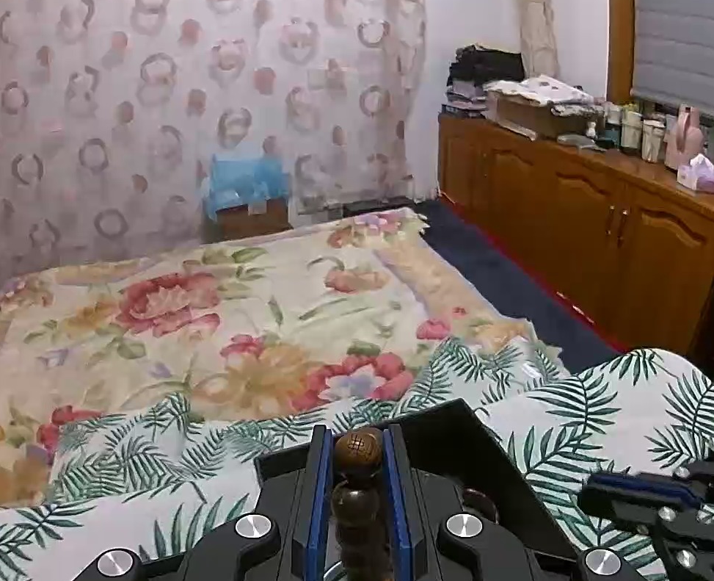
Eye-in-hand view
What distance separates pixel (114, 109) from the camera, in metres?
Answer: 1.59
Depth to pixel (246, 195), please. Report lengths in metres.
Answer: 1.87
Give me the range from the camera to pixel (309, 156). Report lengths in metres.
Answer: 2.01
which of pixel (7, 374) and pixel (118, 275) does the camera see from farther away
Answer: pixel (118, 275)
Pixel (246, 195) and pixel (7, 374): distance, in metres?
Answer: 1.29
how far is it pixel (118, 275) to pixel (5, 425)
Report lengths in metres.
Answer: 0.61
